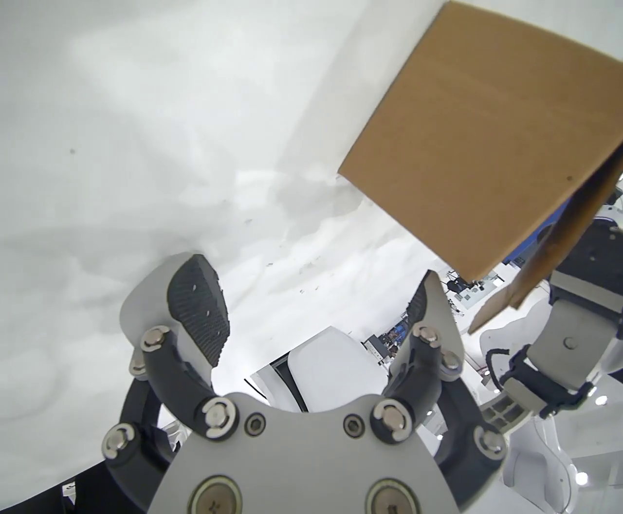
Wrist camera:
The carton near x=477, y=160 has a depth from the camera of 8.6 centimetres.
Seen from the camera, point x=308, y=291 lies at a depth of 21.3 centimetres.
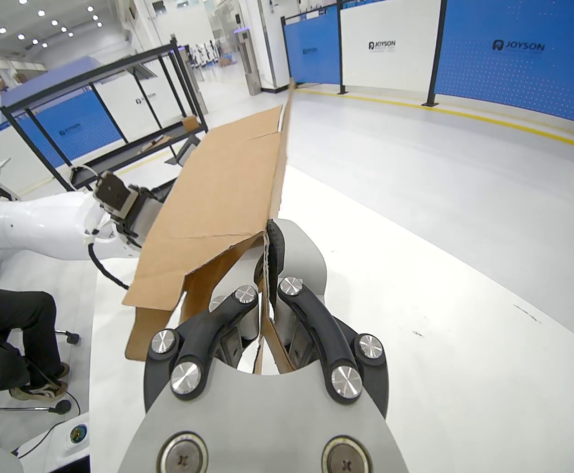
Point x=338, y=71 has a depth from the camera of 300.3 centimetres.
Seen from the camera, point x=463, y=281 lies at a depth of 32.6 centimetres.
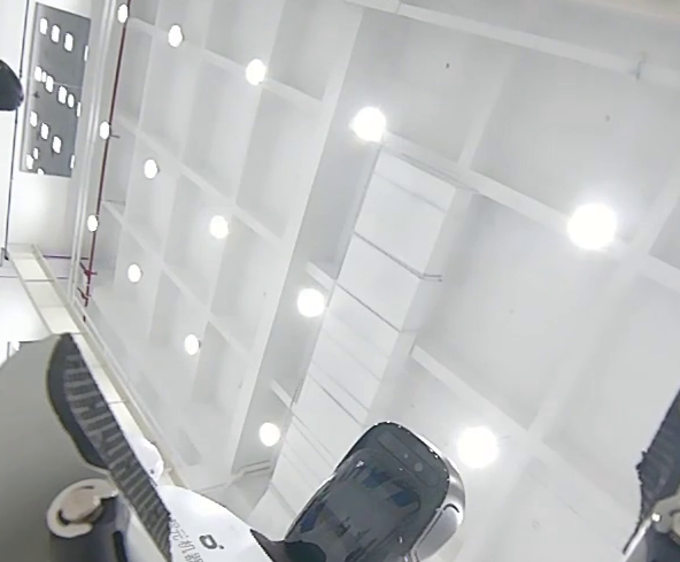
Point x=349, y=75 has a depth from the camera of 965.7 centimetres.
Seen from the camera, the ceiling near x=376, y=382 lies at a depth of 914.3 centimetres.
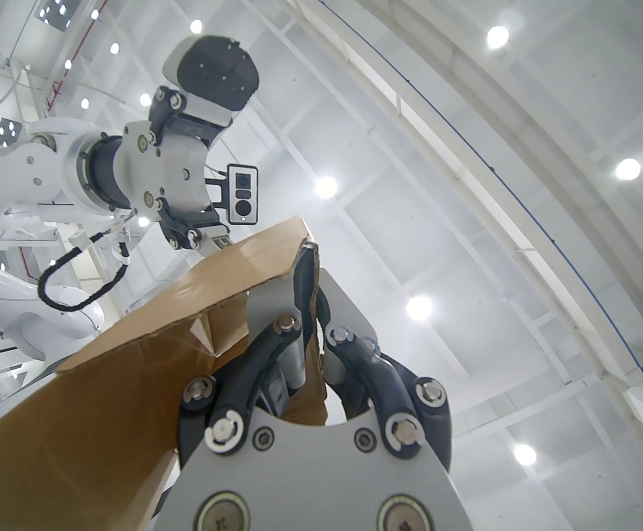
Point x=209, y=116 has a depth from the camera of 16.6 centimetres.
Seen from the camera, point x=124, y=291 lies at a depth of 966.2 centimetres.
